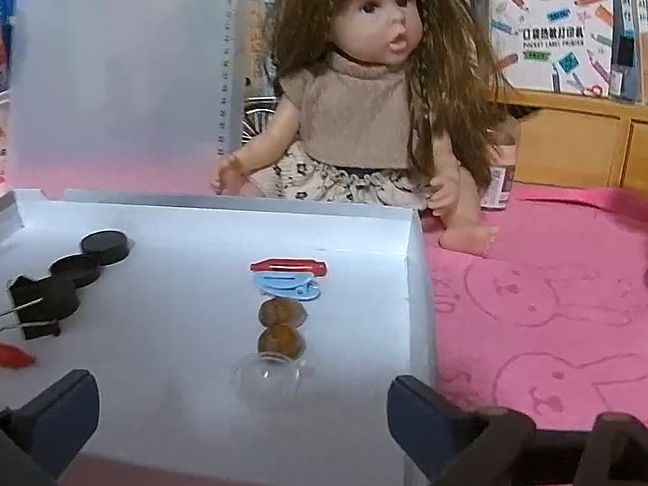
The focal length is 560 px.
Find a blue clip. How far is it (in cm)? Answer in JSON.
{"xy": [298, 286], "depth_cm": 31.0}
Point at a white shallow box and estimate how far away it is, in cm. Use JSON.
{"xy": [164, 327], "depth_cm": 29.3}
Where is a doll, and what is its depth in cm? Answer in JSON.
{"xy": [390, 79], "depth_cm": 37.4}
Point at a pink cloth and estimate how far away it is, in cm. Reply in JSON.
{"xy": [561, 327], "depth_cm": 27.9}
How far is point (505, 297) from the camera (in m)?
0.309
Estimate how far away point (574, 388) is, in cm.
23.5
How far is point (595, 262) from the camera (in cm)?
33.9
